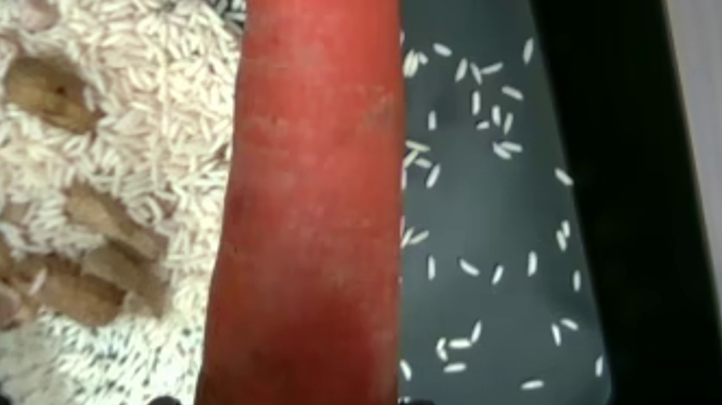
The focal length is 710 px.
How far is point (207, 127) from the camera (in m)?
0.175
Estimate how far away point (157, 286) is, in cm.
18.0
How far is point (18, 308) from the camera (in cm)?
16.8
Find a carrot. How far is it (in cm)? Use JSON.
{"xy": [296, 386], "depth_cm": 8.1}
